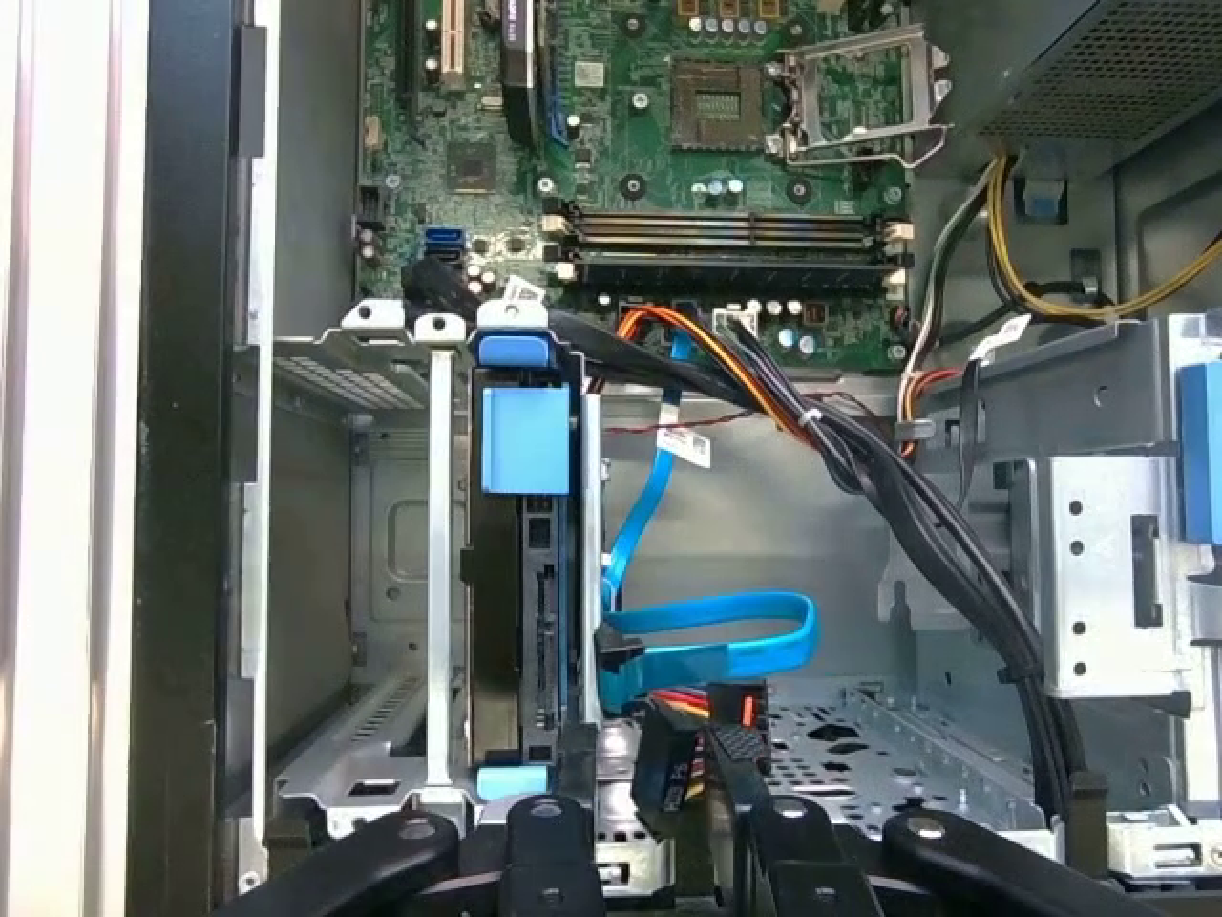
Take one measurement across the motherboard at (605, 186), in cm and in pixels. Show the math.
Real size ≈ 24.2 cm
Opposite edges: (359, 186), (905, 186)
Size in pixels = 905 − 359 = 546 px
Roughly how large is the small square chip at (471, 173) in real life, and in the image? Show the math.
Real size ≈ 2.2 cm
Opposite edges: (471, 142), (471, 191)
Size in pixels = 191 − 142 = 49 px
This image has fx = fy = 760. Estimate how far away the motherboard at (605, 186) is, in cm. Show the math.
Distance from the camera = focal length × real size ÷ size in pixels = 760 × 24.2 ÷ 546 = 33.7 cm
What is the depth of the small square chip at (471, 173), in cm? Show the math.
Distance from the camera = focal length × real size ÷ size in pixels = 760 × 2.2 ÷ 49 = 34.1 cm
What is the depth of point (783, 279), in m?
0.319
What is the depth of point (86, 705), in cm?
18.1
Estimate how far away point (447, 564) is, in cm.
18.8
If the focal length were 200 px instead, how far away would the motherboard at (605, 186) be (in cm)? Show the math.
Distance from the camera = focal length × real size ÷ size in pixels = 200 × 24.2 ÷ 546 = 8.9 cm
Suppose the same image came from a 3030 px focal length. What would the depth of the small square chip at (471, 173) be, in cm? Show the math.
Distance from the camera = focal length × real size ÷ size in pixels = 3030 × 2.2 ÷ 49 = 136.0 cm
